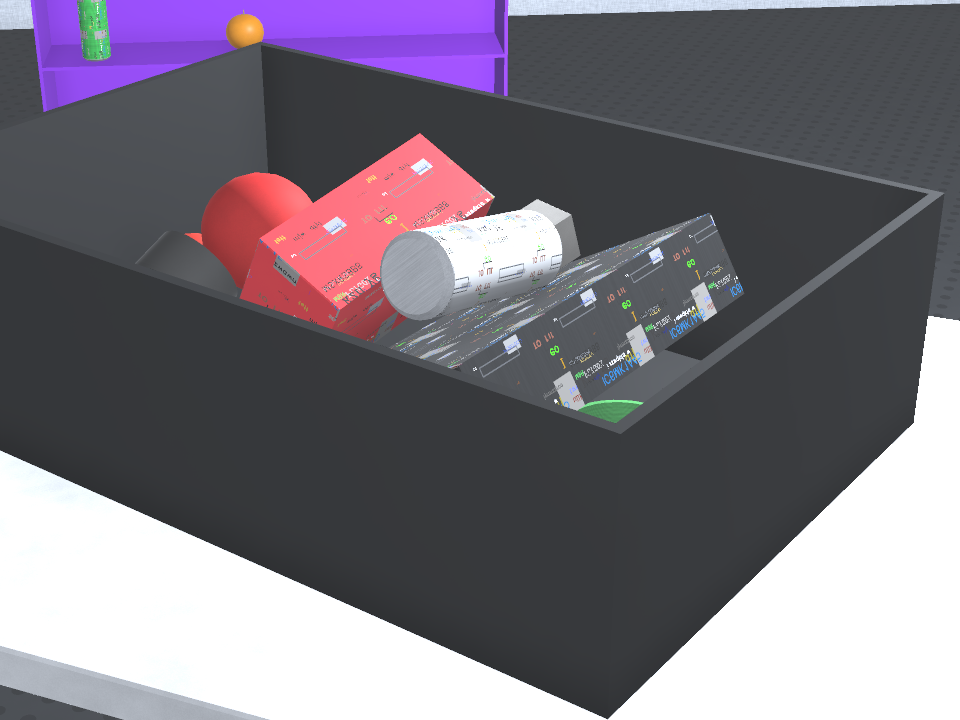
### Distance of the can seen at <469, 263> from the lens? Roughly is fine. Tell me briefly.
Estimated at 98 cm.

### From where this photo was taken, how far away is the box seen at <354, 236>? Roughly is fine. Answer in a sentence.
The box seen at <354, 236> sits about 104 cm away.

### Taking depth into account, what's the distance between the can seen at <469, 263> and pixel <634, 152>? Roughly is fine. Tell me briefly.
Roughly 27 cm.

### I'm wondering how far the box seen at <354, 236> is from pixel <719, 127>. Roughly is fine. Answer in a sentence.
That's roughly 279 cm.

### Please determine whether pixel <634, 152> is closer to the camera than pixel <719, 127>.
Yes

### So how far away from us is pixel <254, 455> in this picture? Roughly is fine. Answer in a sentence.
I'd say 97 cm.

